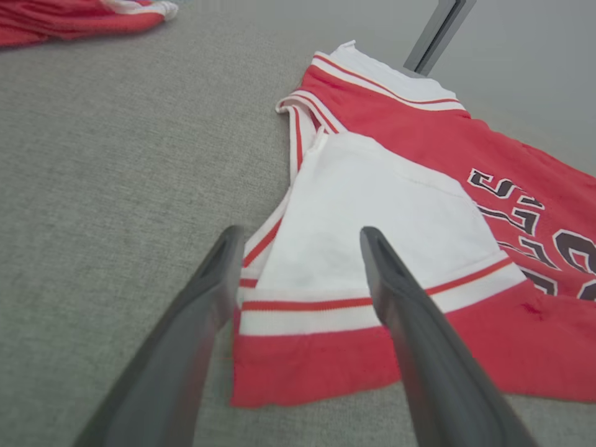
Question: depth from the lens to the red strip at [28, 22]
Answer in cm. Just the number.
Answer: 18.0

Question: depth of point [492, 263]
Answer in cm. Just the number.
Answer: 16.5

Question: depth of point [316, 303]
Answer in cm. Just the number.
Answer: 13.0

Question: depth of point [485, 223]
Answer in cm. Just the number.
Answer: 18.4

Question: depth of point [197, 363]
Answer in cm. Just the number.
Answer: 6.8

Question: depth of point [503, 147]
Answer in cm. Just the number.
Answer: 26.6

